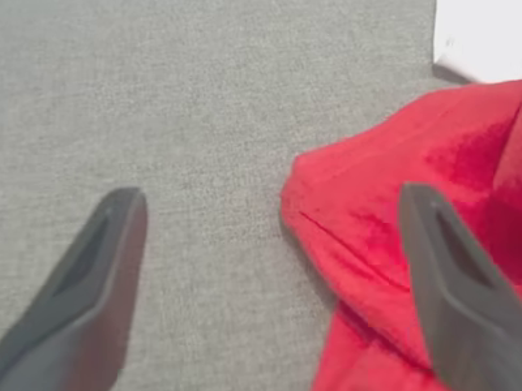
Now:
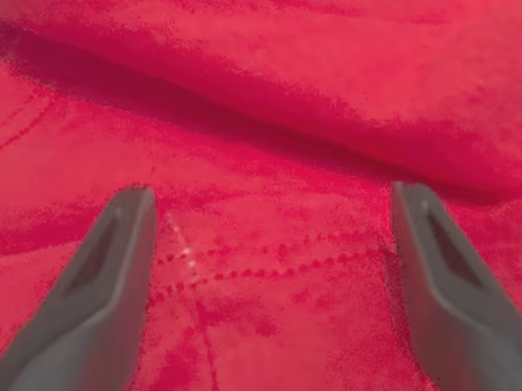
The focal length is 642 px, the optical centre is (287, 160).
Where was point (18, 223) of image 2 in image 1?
hidden
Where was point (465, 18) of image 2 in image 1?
[381, 132]
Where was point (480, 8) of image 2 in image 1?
[392, 123]
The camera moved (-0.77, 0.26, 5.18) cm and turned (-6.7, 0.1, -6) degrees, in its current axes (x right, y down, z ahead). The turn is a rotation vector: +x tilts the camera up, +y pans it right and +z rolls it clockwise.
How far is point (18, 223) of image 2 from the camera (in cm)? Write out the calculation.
In image 1: hidden, so can't triangulate
Depth ≈ 11.3 cm
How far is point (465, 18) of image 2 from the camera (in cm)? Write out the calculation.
In image 1: (381, 132)
Lens distortion: small
Corrected for the turn = (381, 132) rotated by (6.7, -0.1, 6) degrees = (387, 66)
Parallax in x = 387 - 465 = -78 px
Pixels from centre = 387 - 287 = 100 px
Depth = (focal length · move right - pixels from centre · move ahead) / parallax = (642 · (-0.77) - 100 · 5.18) / (-78) = (-494.34 - 518) / (-78) = -1012.34 / (-78) = 13.0 cm
